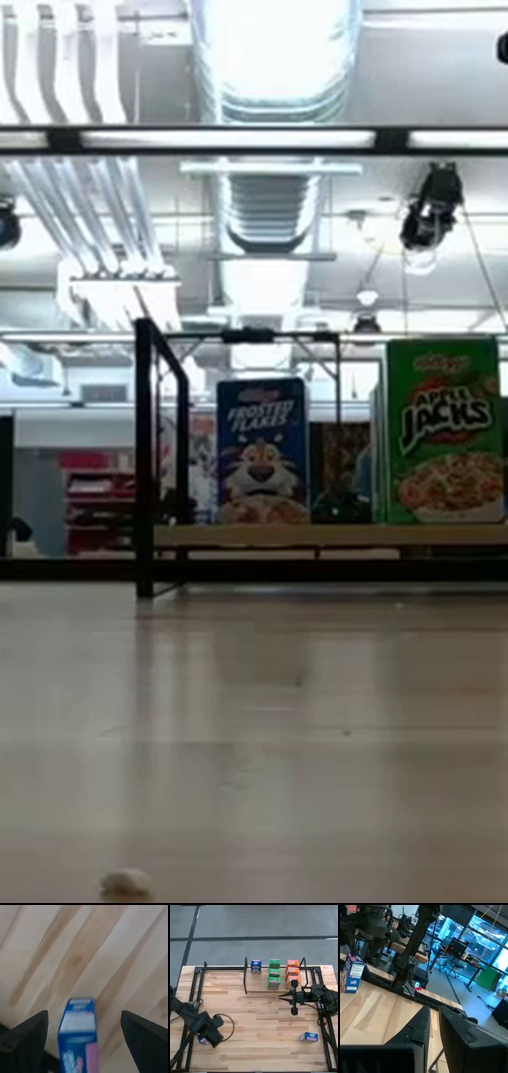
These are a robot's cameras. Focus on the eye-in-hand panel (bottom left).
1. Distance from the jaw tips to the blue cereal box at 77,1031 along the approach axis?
3.2 cm.
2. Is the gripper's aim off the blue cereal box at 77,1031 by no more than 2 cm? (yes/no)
No.
